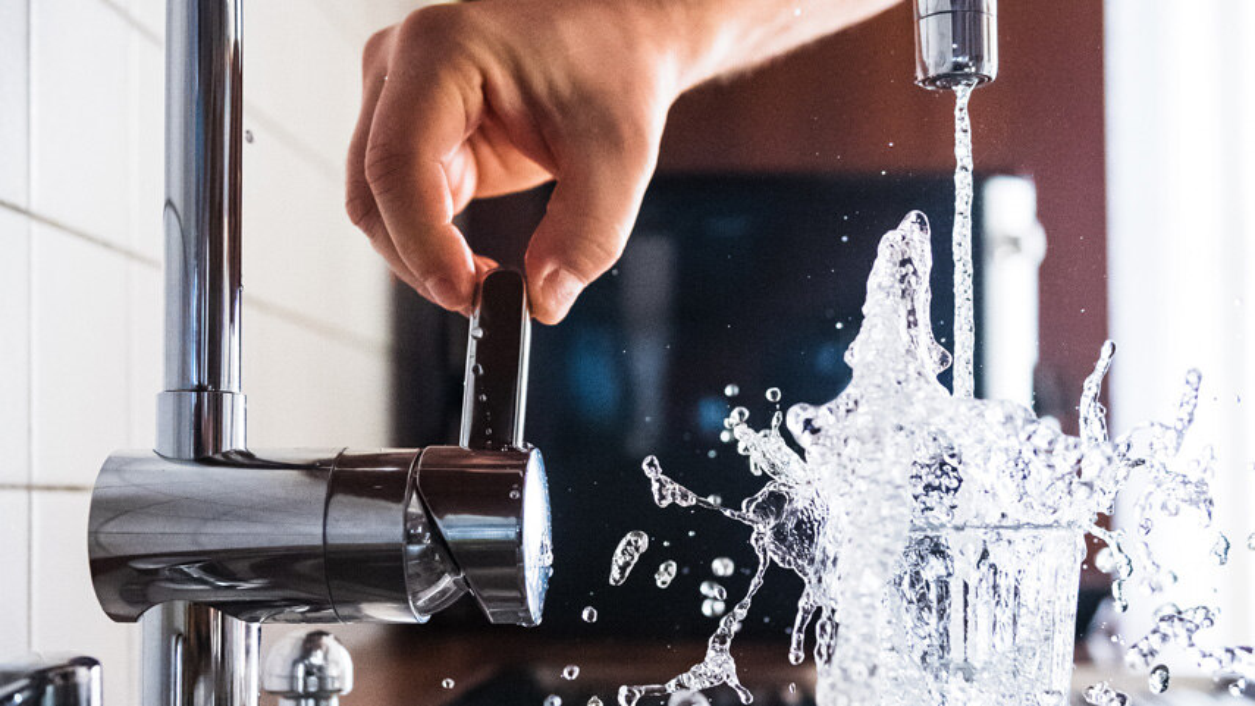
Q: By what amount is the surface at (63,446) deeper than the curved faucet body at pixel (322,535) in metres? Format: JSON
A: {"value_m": 0.112}
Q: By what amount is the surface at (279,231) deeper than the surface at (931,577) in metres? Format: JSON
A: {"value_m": 0.099}
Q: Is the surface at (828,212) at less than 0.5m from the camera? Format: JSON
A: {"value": false}
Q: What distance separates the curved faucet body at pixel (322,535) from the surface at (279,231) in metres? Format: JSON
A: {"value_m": 0.239}
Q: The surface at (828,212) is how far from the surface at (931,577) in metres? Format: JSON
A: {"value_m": 0.168}
